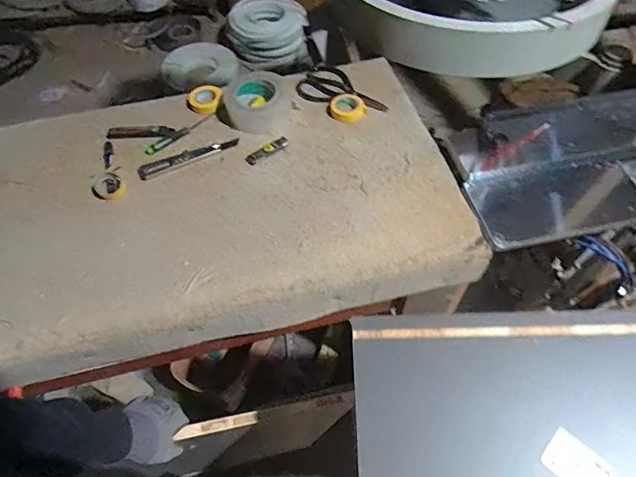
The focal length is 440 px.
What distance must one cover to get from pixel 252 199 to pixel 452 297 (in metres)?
0.413

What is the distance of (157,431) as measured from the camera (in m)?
0.601

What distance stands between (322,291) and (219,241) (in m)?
0.185

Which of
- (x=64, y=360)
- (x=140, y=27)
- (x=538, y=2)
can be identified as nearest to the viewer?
(x=64, y=360)

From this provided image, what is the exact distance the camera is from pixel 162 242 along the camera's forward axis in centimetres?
72.0

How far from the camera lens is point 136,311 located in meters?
0.651

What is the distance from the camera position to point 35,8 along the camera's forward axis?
197.0 centimetres

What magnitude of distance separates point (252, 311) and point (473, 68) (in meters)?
1.146

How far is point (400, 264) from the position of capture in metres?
0.690

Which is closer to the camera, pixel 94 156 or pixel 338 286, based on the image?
pixel 338 286

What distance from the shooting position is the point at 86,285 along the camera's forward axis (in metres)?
0.681

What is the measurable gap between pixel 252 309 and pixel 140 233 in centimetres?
23.3

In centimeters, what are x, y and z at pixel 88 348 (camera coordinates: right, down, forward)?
(-33.1, 15.9, 63.5)

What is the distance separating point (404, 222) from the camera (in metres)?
0.729

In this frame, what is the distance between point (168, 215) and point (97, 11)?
81.63 inches

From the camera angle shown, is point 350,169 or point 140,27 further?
point 140,27

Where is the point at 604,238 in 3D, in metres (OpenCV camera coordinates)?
(0.507, 0.001, 0.791)

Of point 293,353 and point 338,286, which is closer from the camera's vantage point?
point 338,286

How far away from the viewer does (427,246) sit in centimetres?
69.4

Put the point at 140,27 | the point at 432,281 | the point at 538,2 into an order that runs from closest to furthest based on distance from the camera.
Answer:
the point at 432,281
the point at 538,2
the point at 140,27

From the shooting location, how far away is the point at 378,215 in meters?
0.742

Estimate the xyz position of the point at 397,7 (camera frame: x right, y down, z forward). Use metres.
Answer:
(0.179, -0.520, 1.007)

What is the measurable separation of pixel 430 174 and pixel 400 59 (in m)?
0.866
